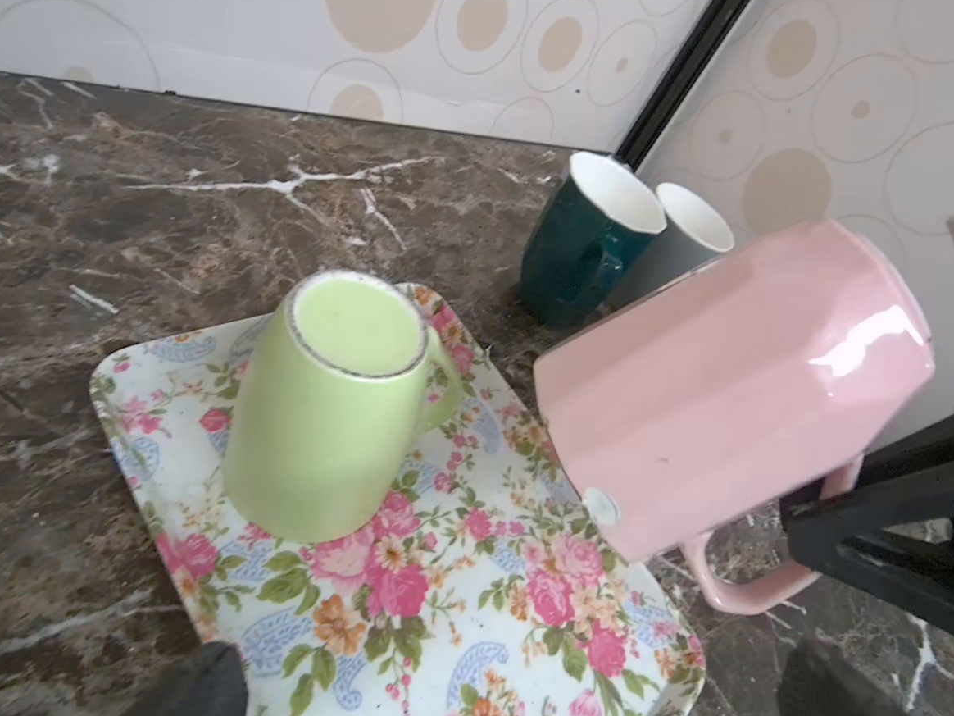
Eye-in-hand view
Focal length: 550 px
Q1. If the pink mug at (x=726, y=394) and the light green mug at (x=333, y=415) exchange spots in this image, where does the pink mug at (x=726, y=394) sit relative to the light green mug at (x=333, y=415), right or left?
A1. left

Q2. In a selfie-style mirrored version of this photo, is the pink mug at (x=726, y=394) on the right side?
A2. no

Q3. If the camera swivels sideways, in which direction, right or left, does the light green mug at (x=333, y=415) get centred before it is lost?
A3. left

